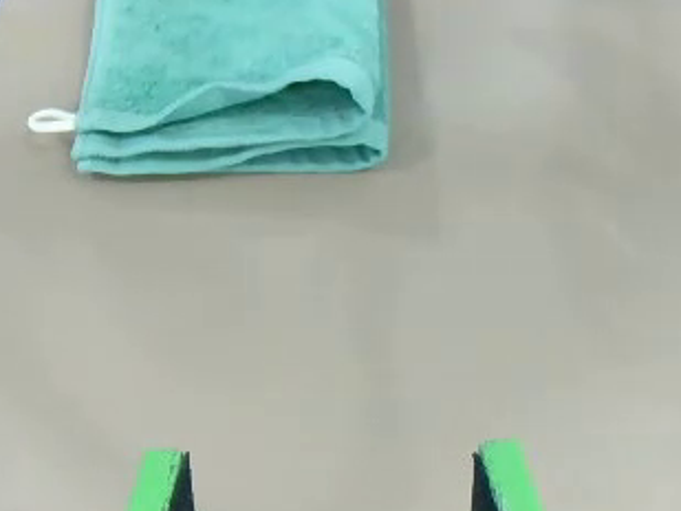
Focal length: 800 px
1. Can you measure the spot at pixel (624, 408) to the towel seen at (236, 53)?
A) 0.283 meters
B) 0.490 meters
A
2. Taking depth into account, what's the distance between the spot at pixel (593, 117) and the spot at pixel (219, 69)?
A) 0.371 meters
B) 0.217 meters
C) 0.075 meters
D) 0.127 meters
B
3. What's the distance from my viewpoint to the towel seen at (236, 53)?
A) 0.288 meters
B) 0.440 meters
B
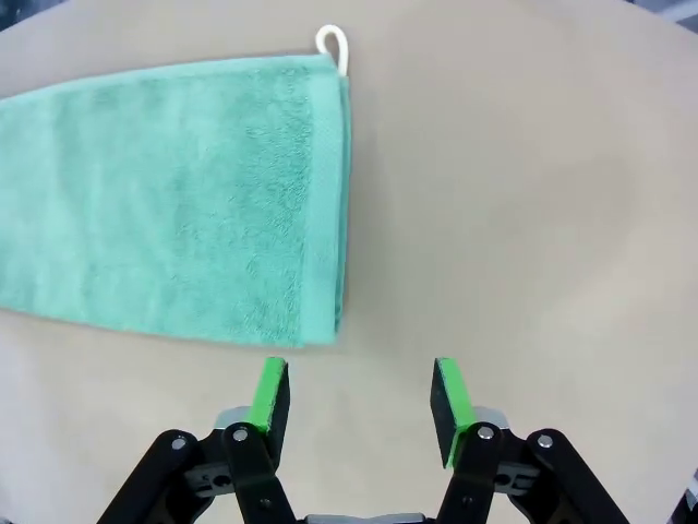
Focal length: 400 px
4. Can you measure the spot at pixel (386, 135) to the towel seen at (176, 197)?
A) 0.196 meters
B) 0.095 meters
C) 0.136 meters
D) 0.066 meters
C
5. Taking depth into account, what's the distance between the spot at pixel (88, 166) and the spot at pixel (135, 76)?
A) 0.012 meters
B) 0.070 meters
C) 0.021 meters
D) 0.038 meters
B
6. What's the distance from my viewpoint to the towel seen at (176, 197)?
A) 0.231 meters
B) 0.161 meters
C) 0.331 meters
A
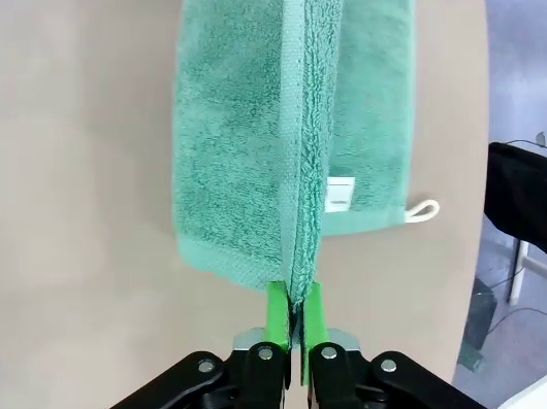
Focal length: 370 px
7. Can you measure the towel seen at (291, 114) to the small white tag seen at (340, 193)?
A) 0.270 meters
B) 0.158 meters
B
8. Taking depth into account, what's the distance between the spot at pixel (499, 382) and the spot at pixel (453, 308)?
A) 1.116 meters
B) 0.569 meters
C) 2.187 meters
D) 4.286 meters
C
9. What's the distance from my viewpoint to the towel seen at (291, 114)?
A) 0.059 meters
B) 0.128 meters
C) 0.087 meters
B
